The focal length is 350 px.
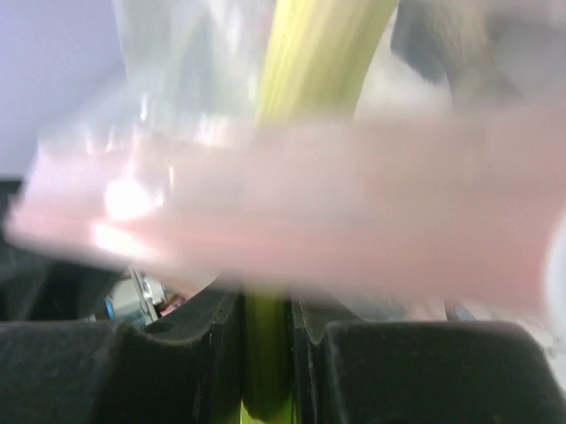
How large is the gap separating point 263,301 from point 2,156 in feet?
2.172

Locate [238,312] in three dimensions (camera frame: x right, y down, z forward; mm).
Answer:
(-12, 26, 92)

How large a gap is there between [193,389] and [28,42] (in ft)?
2.073

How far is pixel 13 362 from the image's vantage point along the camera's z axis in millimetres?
32

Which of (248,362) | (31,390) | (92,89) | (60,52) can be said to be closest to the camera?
(31,390)

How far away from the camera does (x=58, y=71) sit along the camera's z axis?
53.9 centimetres

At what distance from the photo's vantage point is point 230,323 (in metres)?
0.081

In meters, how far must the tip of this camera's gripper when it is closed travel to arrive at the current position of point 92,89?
0.585

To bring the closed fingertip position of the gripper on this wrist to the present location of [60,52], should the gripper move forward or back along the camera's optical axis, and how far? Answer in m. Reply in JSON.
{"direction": "forward", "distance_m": 0.376}

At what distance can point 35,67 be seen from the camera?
1.710 ft

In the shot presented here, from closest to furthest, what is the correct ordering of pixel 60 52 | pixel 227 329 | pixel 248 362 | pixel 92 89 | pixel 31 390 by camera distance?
pixel 31 390 < pixel 227 329 < pixel 248 362 < pixel 60 52 < pixel 92 89

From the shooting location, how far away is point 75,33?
0.519 m

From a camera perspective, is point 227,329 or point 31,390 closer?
point 31,390

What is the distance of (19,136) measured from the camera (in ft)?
1.848

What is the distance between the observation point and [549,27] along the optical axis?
21.4 centimetres

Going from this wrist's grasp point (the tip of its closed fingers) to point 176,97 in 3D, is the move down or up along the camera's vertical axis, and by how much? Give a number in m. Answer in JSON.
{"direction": "up", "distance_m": 0.096}

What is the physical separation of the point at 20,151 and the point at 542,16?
2.306 feet

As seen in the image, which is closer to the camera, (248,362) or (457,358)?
(457,358)

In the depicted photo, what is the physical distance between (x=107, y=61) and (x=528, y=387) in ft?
2.223

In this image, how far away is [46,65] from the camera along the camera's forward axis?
0.527 metres

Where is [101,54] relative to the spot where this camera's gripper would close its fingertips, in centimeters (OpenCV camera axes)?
(-29.2, -27.8, 40.7)

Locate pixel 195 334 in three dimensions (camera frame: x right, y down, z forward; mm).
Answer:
(-17, 23, 66)

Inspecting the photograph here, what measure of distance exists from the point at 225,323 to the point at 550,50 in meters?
0.261

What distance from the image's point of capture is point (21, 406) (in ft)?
0.096

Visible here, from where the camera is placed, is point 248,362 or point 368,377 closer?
point 368,377

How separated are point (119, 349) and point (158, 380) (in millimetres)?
13

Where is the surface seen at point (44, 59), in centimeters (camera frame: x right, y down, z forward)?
(-36.5, -23.4, 52.1)
